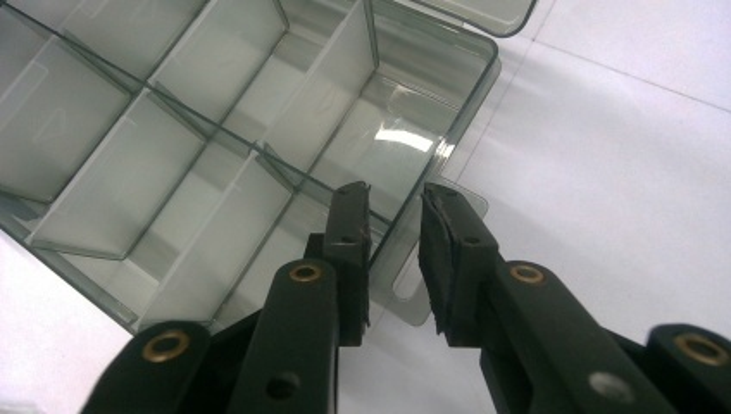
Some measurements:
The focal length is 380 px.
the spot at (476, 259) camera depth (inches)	2.9
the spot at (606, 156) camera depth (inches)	5.6
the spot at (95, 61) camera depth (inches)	5.7
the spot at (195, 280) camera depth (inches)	4.7
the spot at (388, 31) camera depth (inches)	6.4
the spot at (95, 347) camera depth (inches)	5.9
